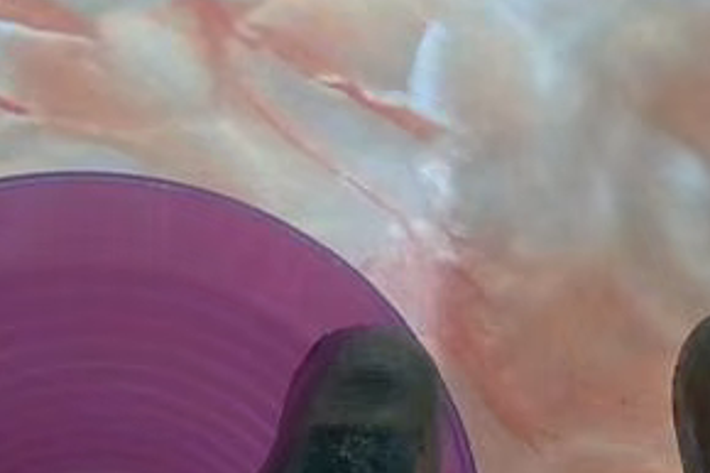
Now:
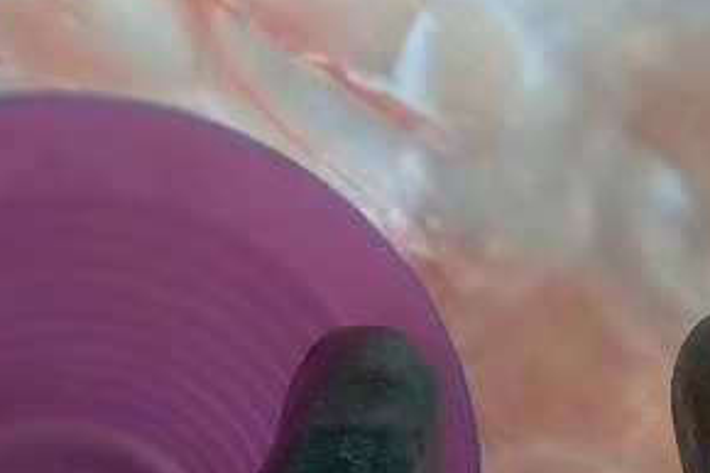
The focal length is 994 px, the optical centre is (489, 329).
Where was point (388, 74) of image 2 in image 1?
[402, 87]
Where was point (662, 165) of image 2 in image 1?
[682, 151]
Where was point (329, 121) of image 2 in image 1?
[348, 139]
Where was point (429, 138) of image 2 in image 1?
[447, 146]
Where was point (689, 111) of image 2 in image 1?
[705, 95]
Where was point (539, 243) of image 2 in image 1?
[565, 241]
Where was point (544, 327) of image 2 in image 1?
[576, 323]
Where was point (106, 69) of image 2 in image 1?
[130, 110]
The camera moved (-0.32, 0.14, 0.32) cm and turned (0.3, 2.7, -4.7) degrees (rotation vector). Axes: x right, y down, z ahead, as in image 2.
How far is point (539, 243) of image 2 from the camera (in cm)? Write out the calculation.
Match in image 1: (565, 241)
Lens distortion: small
Corrected for the turn = (565, 241) rotated by (-0.3, -2.7, 4.7) degrees = (525, 251)
Disparity in x = 525 - 539 = -14 px
Pixels from centre = 525 - 489 = 36 px
Depth = (focal length · move right - pixels from centre · move ahead) / disparity = (994 · (-0.32) - 36 · 0.32) / (-14) = (-318.08 - 11.52) / (-14) = -329.6 / (-14) = 23.5 cm
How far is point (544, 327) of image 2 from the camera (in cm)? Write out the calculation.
Match in image 1: (576, 323)
Lens distortion: small
Corrected for the turn = (576, 323) rotated by (-0.3, -2.7, 4.7) degrees = (529, 333)
Disparity in x = 529 - 544 = -15 px
Pixels from centre = 529 - 489 = 40 px
Depth = (focal length · move right - pixels from centre · move ahead) / disparity = (994 · (-0.32) - 40 · 0.32) / (-15) = (-318.08 - 12.8) / (-15) = -330.88 / (-15) = 22.1 cm
